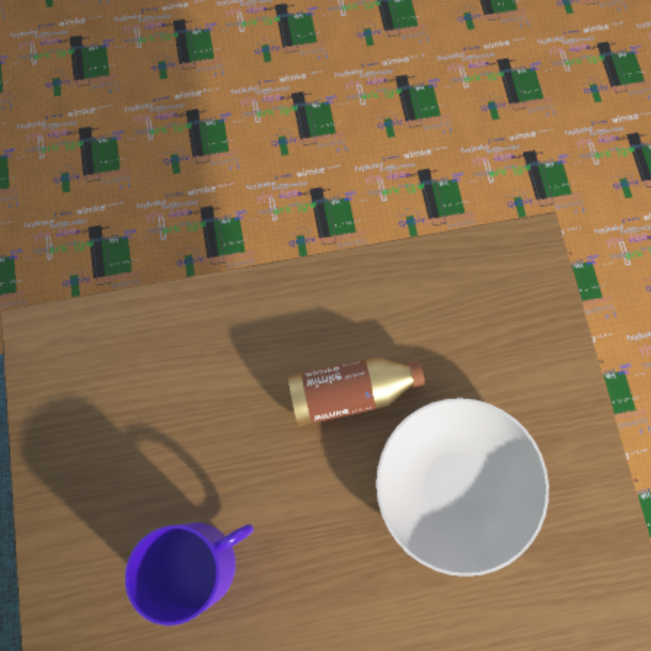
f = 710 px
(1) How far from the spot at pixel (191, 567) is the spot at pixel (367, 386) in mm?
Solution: Around 278 millimeters
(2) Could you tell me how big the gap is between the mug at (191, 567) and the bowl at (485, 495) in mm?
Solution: Around 135 millimeters
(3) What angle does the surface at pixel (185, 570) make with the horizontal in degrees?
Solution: Around 0°
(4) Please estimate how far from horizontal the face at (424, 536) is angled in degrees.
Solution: Around 37°
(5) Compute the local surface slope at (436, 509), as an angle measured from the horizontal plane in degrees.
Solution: Around 2°
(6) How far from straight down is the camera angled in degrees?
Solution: Around 14°
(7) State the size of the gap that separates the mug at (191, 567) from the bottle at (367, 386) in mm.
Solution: Around 117 millimeters
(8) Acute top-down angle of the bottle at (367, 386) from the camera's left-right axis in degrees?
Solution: Around 12°
